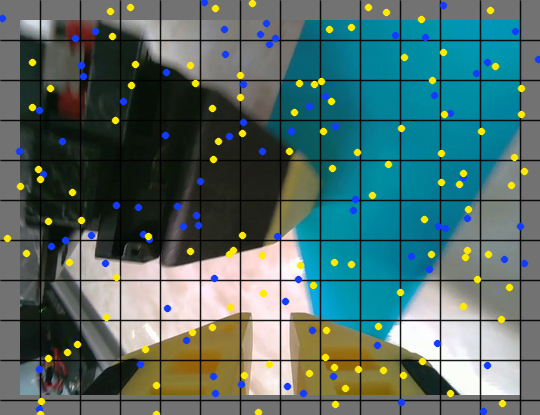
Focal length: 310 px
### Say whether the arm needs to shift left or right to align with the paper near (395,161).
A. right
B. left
A

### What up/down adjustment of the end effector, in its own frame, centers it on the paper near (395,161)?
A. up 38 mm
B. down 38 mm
A

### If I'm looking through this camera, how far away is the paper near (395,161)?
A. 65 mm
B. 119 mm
B

